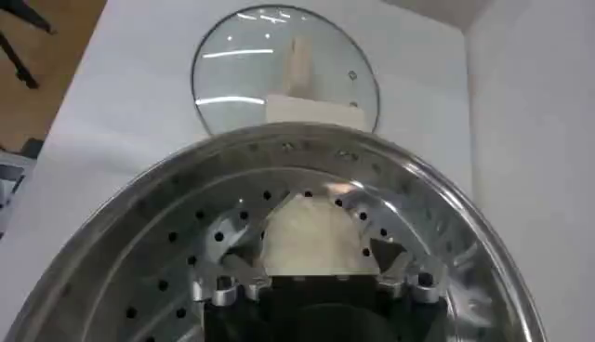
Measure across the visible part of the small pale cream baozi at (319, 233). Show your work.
Physical size ~ 6.6 cm
Endpoints: (264, 234), (359, 233)
Apparent size = sqrt((359 - 264)**2 + (234 - 233)**2) = 95 px
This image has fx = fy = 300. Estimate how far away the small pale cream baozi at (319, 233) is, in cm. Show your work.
Depth = focal length * physical size / apparent size = 300 * 6.6 / 95 = 20.8 cm
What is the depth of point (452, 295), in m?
0.213
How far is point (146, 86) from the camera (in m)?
0.402
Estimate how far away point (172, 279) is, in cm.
21.2
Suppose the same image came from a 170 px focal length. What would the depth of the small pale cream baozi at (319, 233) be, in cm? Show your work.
Depth = focal length * physical size / apparent size = 170 * 6.6 / 95 = 11.8 cm
